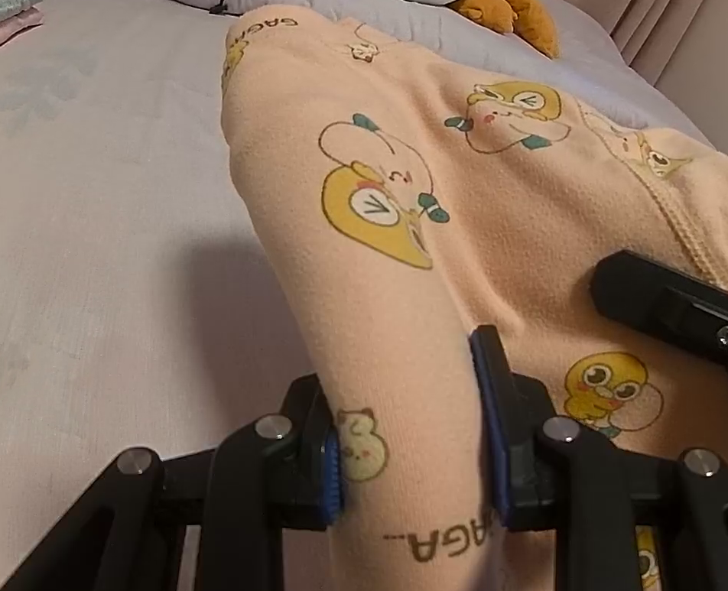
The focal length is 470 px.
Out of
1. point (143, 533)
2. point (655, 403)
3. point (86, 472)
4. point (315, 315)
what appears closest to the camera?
point (143, 533)

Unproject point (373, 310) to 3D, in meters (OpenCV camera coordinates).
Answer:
(0.002, 0.003, 0.092)

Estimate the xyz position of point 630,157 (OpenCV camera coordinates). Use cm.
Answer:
(8.5, -4.3, 13.1)

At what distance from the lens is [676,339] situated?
105 millimetres

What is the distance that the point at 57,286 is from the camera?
0.223 metres

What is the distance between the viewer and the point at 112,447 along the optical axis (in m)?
0.186

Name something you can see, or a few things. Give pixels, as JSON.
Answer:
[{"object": "bed", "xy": [2, 256]}]

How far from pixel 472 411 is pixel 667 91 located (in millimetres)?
1744

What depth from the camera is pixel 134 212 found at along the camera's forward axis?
0.901 feet

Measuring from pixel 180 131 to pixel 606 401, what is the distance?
343 mm

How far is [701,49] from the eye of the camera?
1141 mm

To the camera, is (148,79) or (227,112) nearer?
(227,112)

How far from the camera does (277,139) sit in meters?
0.114

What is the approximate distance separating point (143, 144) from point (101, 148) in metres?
0.034

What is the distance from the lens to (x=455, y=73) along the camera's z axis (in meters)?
0.162

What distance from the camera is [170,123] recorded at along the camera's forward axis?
34.1 centimetres

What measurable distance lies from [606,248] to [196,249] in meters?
0.227

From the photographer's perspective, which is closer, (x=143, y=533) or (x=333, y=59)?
(x=143, y=533)
